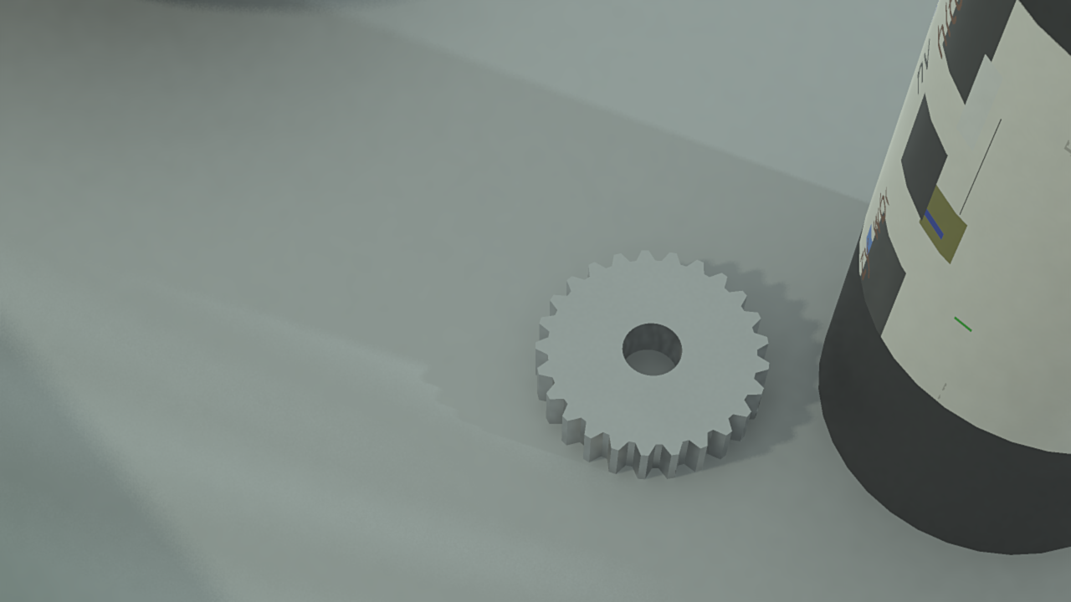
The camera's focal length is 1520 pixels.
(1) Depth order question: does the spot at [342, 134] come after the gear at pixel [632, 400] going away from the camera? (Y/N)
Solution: Y
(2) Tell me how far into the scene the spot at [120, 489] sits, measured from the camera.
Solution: I'd say 25.9 cm.
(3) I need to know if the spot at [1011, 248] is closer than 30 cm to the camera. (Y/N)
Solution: Y
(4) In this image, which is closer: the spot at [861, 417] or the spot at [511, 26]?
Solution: Looks like the spot at [861, 417].
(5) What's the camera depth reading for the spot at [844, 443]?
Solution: Roughly 25.9 cm.
